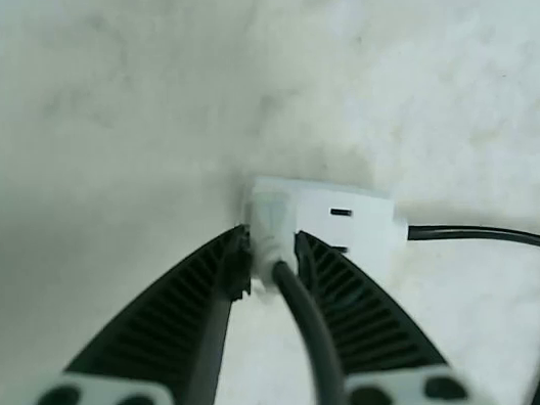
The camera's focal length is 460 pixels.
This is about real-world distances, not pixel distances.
| distance from the point at 244,330 to the point at 255,13 | 11.0 cm |
| distance the point at 423,246 to the point at 408,336 | 8.3 cm |
| the point at 369,24 camera distance | 16.0 cm |
| the point at 388,88 distance from lens | 16.3 cm |
| more distant of the point at 255,13 / the point at 408,336 | the point at 255,13 |
| distance camera to the point at 423,246 | 16.8 cm |
